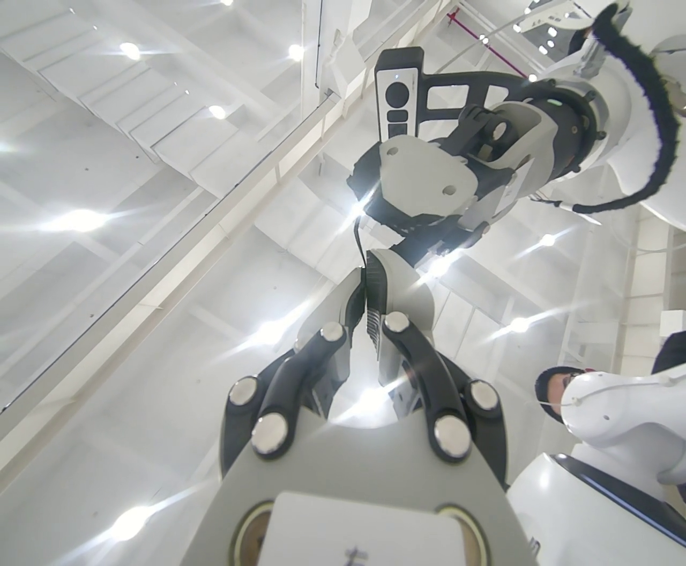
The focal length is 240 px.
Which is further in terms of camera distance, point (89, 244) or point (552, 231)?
point (552, 231)

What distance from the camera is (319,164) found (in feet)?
18.50

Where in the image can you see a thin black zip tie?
(357, 236)

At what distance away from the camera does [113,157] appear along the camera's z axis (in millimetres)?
3960

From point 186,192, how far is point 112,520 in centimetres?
494.1

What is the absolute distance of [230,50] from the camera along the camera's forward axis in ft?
14.02

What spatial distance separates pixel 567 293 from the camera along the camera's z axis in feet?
17.24

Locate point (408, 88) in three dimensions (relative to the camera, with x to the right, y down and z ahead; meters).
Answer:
(0.033, -0.130, 0.177)

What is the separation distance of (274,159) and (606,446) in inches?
187.12

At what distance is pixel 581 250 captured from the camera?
211.10 inches

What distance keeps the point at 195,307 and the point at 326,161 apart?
4.06 m

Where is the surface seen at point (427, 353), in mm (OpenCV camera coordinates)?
(21, 29, 78)

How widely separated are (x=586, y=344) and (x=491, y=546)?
23.663ft

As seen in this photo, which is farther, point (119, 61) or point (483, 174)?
point (119, 61)

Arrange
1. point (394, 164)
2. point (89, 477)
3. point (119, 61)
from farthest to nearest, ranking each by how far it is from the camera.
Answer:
point (119, 61)
point (89, 477)
point (394, 164)

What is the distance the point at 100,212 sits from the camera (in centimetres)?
377.8

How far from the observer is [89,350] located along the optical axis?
3079 mm

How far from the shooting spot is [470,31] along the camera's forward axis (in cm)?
595.7
